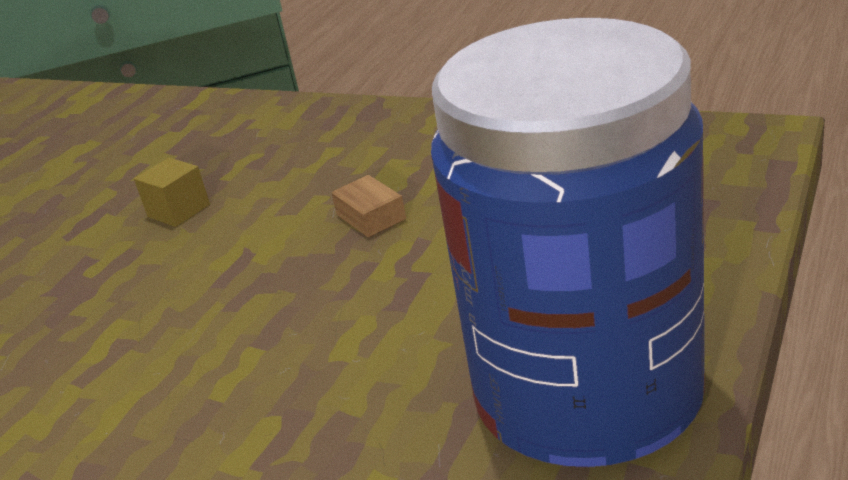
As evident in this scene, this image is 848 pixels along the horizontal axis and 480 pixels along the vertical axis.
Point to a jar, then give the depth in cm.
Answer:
[576, 235], 25.1 cm

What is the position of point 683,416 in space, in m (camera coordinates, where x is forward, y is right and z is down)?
(0.298, 0.078, 0.053)

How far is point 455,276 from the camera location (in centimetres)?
29.1

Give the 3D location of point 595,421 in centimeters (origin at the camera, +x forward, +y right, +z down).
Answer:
(28.6, 4.9, 5.2)

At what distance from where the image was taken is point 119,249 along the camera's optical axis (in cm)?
45.9

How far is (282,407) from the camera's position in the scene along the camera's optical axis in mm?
349

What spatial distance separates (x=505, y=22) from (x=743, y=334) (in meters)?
2.762

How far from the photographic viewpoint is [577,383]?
278mm

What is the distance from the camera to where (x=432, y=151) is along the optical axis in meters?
0.278

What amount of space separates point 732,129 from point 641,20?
251.4 cm

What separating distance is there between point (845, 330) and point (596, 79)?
154.2 centimetres

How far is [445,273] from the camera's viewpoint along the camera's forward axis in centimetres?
40.2

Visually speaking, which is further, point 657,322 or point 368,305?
point 368,305

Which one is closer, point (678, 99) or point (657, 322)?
point (678, 99)

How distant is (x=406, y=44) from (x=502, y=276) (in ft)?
9.154

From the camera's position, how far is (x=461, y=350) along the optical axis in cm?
36.0

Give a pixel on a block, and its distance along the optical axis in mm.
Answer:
(369, 205), 429 mm

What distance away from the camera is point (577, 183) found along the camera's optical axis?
0.246m

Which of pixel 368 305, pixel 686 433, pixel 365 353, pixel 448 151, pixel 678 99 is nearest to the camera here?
pixel 678 99
